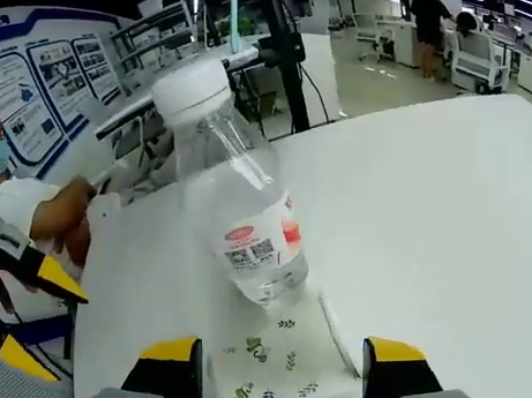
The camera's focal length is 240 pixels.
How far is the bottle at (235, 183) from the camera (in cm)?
11.2
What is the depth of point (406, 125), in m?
0.328
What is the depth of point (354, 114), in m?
1.894
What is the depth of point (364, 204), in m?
0.242
